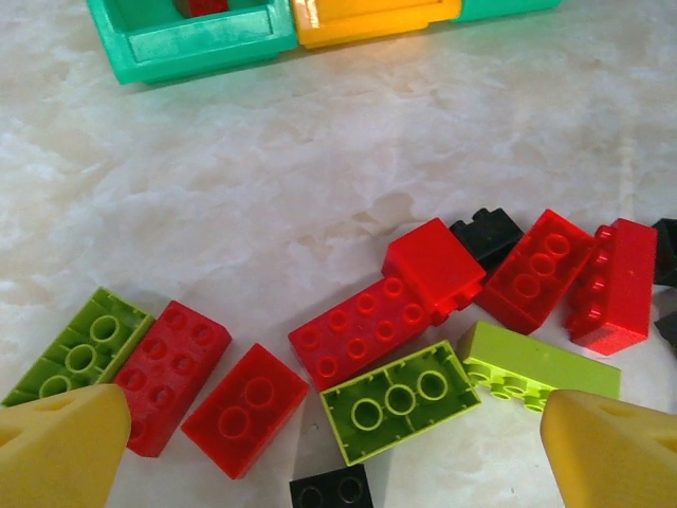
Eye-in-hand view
Compute the depth difference, the loose legos @ (365, 328) minus pixel (559, 445).
Approx. 10.8 cm

Does the gap between the lens and pixel (469, 49) exceed 20 cm? Write 1 for yes and 0 for no.
1

Let me know the depth of pixel (637, 325).
Approx. 18.7 cm

Say the depth of pixel (179, 452).
Approx. 19.0 cm

whats closer to the camera pixel (78, 171) or pixel (280, 424)
Pixel (280, 424)

